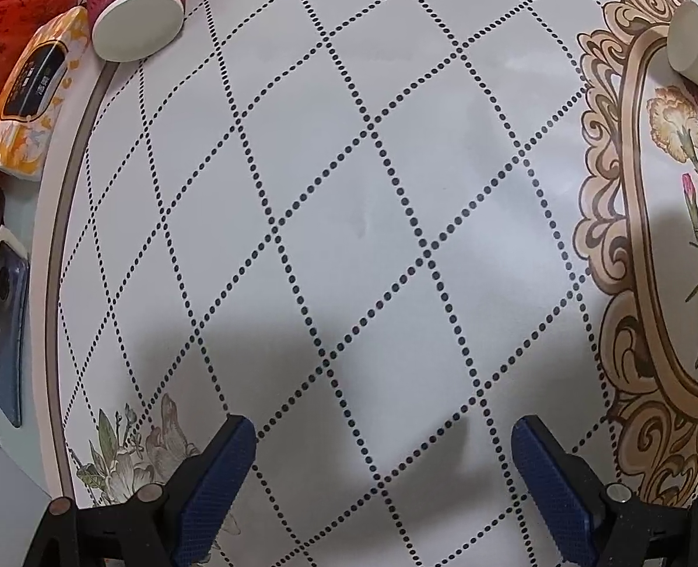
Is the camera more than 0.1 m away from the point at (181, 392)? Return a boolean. True
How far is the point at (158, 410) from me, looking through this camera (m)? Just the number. 0.19
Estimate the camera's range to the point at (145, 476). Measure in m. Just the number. 0.19
